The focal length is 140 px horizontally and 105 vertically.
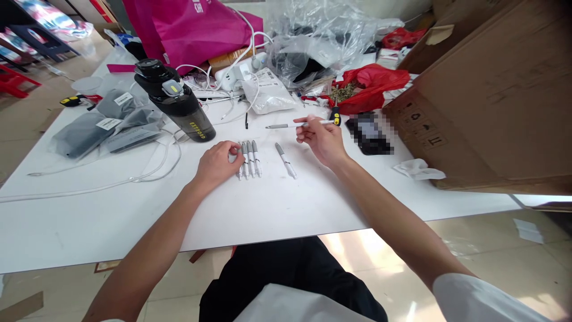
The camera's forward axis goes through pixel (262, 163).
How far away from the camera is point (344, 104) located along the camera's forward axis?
446mm

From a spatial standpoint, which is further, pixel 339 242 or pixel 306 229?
pixel 339 242

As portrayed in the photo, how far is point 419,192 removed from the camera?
353 mm

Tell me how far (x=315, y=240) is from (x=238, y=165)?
342 mm

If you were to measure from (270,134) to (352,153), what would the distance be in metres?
0.256

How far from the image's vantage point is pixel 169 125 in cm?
44.7

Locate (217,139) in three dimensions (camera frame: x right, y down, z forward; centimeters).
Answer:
(-13.3, -9.4, 41.8)

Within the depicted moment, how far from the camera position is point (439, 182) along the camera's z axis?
346mm

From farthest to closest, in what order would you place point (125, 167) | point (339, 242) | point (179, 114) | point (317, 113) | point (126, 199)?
point (339, 242) > point (317, 113) > point (125, 167) > point (126, 199) > point (179, 114)

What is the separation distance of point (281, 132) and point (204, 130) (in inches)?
8.87

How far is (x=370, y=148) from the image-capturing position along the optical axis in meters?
0.406

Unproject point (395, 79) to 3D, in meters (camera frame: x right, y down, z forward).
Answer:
(0.332, -0.276, 0.349)

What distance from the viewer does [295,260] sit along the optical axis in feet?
1.118

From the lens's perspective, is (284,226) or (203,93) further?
(203,93)

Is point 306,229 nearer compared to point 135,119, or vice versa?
point 306,229

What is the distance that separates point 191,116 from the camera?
31.6 centimetres

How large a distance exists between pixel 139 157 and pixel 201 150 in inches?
6.60

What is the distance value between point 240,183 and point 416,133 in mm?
505

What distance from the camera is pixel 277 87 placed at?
44.2 centimetres

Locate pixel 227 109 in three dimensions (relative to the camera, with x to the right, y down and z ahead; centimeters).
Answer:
(-11.9, -23.8, 47.5)

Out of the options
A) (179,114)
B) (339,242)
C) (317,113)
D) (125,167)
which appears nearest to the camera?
(179,114)

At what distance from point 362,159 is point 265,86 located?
41.2 centimetres

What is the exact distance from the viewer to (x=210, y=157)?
308 mm
